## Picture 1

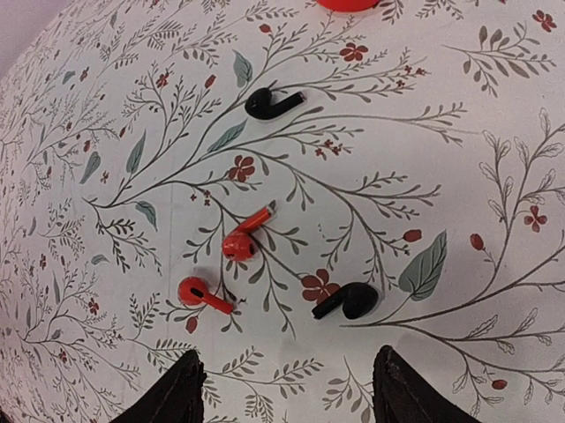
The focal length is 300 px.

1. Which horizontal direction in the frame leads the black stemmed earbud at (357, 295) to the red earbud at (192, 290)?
left
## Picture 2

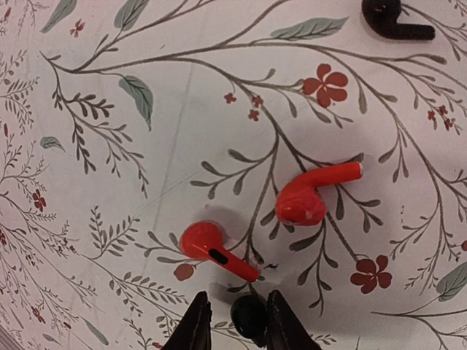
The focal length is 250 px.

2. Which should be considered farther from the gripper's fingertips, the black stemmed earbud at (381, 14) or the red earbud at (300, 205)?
black stemmed earbud
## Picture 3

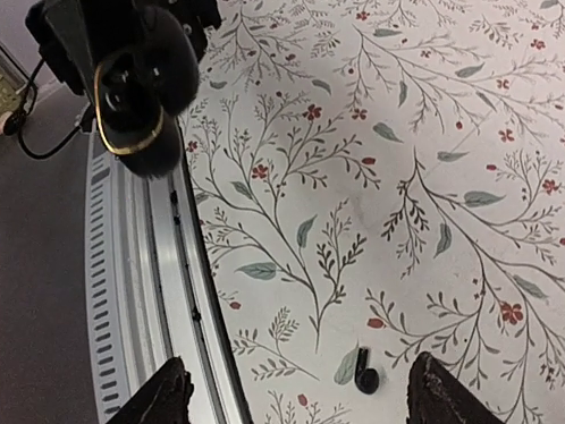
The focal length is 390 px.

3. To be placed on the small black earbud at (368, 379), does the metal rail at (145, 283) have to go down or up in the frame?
down
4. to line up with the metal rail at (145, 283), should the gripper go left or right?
left
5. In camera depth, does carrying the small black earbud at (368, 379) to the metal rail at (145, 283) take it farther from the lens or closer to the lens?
farther
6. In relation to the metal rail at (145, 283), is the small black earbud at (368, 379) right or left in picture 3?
right
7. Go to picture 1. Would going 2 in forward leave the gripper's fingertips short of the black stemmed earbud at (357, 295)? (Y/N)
N
